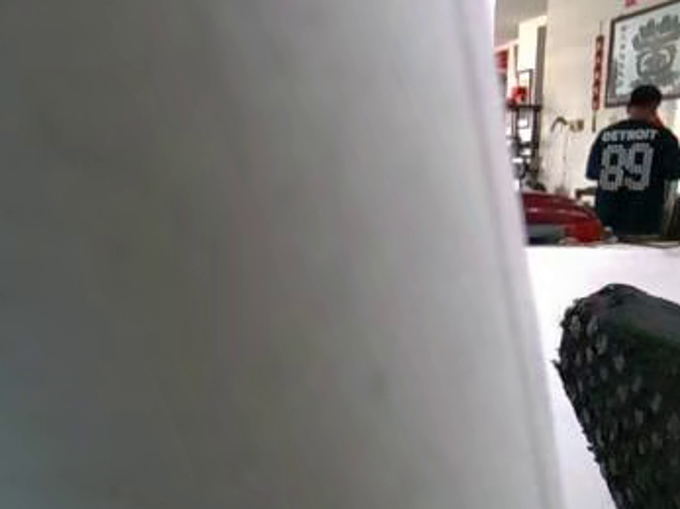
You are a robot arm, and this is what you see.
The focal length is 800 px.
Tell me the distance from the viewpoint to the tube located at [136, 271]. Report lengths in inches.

1.8 in

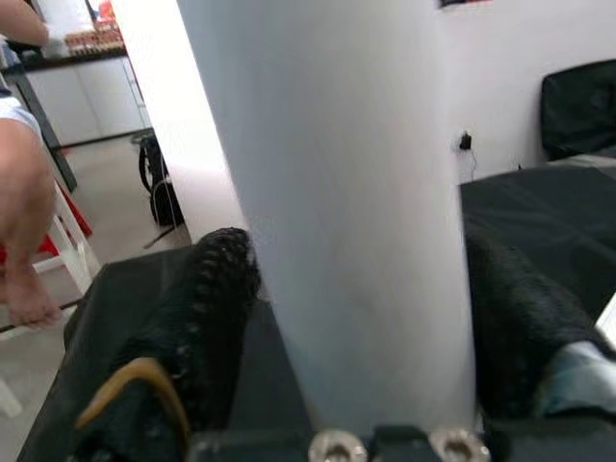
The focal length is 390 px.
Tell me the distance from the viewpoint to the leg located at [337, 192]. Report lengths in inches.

2.2 in

